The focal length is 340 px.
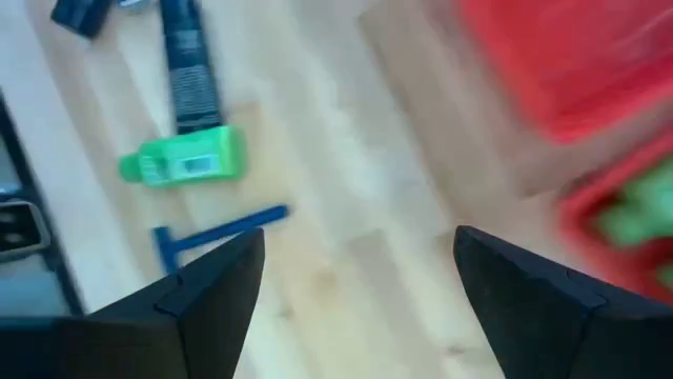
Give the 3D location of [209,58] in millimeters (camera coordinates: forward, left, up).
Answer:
(251, 92, 96)

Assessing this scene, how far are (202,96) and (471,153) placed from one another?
185 millimetres

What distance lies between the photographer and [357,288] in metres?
0.235

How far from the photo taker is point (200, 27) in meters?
0.236

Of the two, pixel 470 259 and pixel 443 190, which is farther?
pixel 443 190

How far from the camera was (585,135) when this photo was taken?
146 millimetres

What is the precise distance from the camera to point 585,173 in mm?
195

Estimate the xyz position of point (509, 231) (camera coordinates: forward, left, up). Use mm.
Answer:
(208, -106, -25)

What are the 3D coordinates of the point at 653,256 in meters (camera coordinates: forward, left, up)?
(0.187, -0.175, -0.037)

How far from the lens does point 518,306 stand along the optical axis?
7.7 centimetres

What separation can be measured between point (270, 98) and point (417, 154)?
0.360 ft

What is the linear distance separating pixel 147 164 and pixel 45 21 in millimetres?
180

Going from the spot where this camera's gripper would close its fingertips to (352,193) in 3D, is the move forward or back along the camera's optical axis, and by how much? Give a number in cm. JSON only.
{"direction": "forward", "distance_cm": 12.3}

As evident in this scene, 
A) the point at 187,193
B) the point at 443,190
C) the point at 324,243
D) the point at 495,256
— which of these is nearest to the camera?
the point at 495,256

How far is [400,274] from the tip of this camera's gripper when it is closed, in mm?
127

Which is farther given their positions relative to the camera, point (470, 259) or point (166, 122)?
point (166, 122)

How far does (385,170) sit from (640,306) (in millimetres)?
171

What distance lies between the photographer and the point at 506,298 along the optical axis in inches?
3.21

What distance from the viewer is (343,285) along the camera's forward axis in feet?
0.778

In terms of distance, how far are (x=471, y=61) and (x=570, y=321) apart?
18.1 cm

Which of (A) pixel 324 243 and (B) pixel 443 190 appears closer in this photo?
(B) pixel 443 190

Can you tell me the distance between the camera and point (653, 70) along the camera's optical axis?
0.580 feet

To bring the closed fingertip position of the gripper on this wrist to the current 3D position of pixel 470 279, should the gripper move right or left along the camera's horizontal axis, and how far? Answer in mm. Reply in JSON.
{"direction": "right", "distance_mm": 28}

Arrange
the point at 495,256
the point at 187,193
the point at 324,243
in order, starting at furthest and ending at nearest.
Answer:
the point at 187,193 > the point at 324,243 > the point at 495,256

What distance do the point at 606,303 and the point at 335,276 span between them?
7.42 inches

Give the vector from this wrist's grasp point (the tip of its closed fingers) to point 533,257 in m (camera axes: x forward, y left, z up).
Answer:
(-0.027, -0.037, 0.002)

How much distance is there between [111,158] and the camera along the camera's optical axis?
0.926 feet
